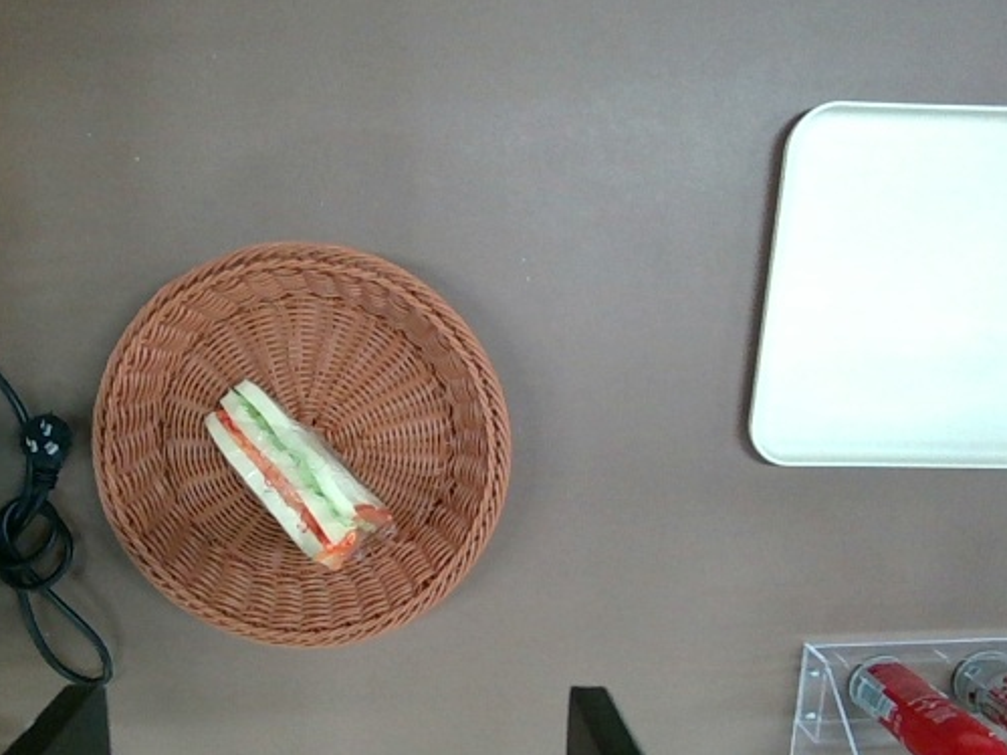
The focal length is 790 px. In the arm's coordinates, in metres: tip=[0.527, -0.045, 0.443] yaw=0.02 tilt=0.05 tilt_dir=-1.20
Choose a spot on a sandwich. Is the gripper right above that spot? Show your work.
Sandwich: pixel (299, 475)
Spot straight below the gripper: (372, 395)
Error right in the picture ≈ -0.047 m
Error up in the picture ≈ -0.040 m
Picture right, in the arm's axes = (cos(yaw), sin(yaw)) = (cos(0.02), sin(0.02)) = (1.000, 0.020)
Picture up, in the arm's axes = (-sin(yaw), cos(yaw)) = (-0.020, 1.000)
Move = error right × picture right + error up × picture up = -0.047 × (1.000, 0.020) + (-0.040) × (-0.020, 1.000) = (-0.046, -0.041) m
New position = tip + move = (0.527, -0.045) + (-0.046, -0.041) = (0.481, -0.086) m
Length of the move = √((-0.046)² + (-0.041)²) = 0.062 m
Lined up (within 0.02 m)? 0.062 ≥ 0.02, so no
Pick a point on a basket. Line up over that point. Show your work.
Basket: pixel (156, 356)
Spot straight below the gripper: (372, 395)
Error right in the picture ≈ -0.150 m
Error up in the picture ≈ 0.033 m
Picture right, in the arm's axes = (cos(yaw), sin(yaw)) = (cos(0.02), sin(0.02)) = (1.000, 0.020)
Picture up, in the arm's axes = (-sin(yaw), cos(yaw)) = (-0.020, 1.000)
Move = error right × picture right + error up × picture up = -0.150 × (1.000, 0.020) + 0.033 × (-0.020, 1.000) = (-0.151, 0.030) m
New position = tip + move = (0.527, -0.045) + (-0.151, 0.030) = (0.376, -0.015) m
Length of the move = √((-0.151)² + 0.030²) = 0.154 m
Lined up to begin with (within 0.02 m)? 0.154 ≥ 0.02, so no
